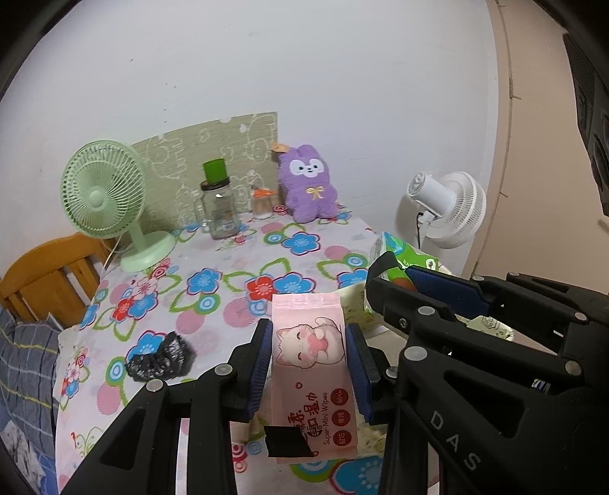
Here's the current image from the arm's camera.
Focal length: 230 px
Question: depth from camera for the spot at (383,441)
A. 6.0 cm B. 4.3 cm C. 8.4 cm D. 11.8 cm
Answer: D

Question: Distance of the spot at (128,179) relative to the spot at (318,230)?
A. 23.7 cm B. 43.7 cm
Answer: B

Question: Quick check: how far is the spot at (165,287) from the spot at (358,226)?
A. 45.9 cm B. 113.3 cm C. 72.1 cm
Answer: A

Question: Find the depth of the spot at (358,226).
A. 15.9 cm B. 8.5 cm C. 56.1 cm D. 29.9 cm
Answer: C

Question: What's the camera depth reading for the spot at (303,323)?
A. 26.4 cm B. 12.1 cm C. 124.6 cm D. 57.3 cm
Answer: B

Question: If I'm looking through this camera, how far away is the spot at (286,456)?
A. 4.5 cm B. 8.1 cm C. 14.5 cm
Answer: B

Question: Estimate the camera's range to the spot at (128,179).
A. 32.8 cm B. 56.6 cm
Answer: A

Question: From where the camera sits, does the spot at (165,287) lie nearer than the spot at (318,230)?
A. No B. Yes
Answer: B

